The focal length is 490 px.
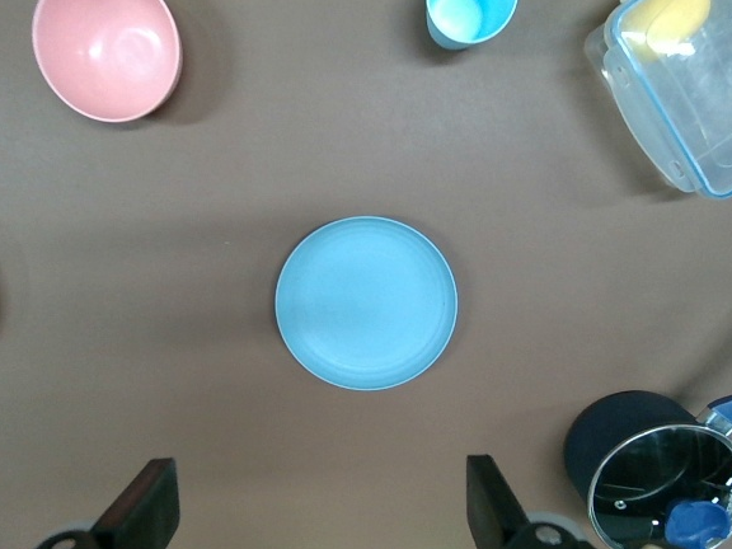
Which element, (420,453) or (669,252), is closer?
(669,252)

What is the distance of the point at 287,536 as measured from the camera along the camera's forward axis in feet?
2.08

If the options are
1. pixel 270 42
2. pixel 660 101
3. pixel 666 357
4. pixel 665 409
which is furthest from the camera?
pixel 666 357

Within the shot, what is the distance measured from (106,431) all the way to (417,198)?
1.567 feet

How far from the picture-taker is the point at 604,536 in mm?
538

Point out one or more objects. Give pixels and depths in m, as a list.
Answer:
- blue plate (366, 304): 0.561 m
- lidded pot (657, 473): 0.557 m

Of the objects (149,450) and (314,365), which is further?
(149,450)

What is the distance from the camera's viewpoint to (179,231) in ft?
1.80

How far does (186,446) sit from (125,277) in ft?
0.73

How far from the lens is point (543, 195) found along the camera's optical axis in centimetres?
53.6

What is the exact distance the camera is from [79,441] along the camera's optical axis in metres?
0.61

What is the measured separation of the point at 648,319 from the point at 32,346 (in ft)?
2.39

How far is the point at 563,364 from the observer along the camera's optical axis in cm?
57.9

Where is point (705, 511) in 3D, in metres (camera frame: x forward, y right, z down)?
(0.487, 0.338, 0.236)

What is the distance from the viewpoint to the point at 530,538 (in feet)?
0.34

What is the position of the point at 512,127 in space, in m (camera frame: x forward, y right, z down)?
(0.521, 0.154, -0.154)

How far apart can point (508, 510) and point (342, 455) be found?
0.53 metres

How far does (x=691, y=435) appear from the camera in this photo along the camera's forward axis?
527 millimetres
